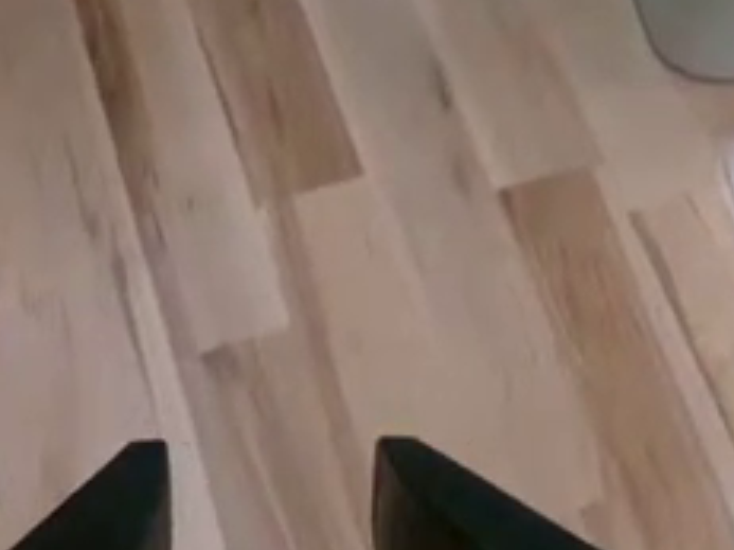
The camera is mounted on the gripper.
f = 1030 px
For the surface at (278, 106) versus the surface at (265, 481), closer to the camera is the surface at (265, 481).
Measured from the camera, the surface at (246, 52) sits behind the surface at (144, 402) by 6 cm.
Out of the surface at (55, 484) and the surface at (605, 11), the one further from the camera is the surface at (605, 11).
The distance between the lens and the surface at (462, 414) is 37 cm.
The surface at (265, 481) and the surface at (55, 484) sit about 7 cm from each other.
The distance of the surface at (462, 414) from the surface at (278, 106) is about 14 cm.
